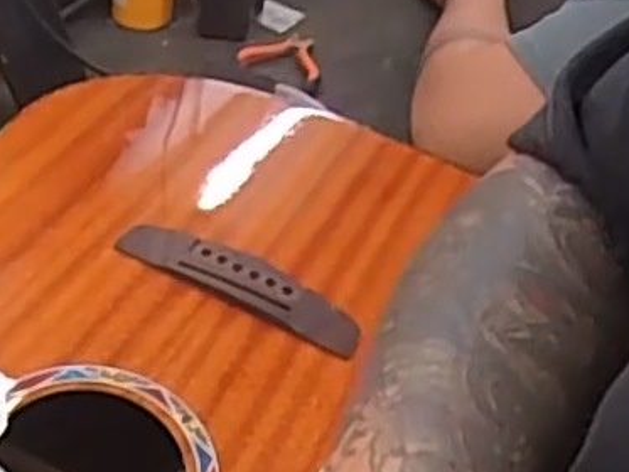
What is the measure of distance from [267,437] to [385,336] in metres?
0.205

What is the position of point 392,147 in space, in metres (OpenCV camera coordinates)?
(0.050, -0.061, 0.727)

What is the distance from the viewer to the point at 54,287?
57.9 centimetres

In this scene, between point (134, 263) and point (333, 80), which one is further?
point (333, 80)

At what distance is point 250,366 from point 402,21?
0.653 m

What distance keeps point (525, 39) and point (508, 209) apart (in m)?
0.562

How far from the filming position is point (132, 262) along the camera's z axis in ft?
1.973

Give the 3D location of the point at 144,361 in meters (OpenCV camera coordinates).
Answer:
(-0.092, 0.068, 0.552)

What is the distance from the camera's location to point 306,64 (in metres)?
1.005

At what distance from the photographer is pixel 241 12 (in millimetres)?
1163

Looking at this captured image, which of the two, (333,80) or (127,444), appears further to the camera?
(333,80)

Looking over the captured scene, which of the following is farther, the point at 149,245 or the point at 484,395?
the point at 149,245

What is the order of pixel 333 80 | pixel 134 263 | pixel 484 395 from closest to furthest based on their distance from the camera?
1. pixel 484 395
2. pixel 134 263
3. pixel 333 80

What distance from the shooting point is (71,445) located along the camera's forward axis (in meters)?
0.593

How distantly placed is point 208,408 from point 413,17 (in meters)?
0.712

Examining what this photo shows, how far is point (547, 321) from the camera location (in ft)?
1.079

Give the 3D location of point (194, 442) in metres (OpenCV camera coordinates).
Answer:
(-0.061, 0.104, 0.516)

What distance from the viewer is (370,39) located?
3.554 feet

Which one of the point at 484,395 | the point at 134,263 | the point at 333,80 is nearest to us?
the point at 484,395

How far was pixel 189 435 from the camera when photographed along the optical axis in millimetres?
519

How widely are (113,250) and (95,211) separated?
0.039m

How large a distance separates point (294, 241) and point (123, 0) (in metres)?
0.493

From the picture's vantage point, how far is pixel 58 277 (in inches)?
23.00
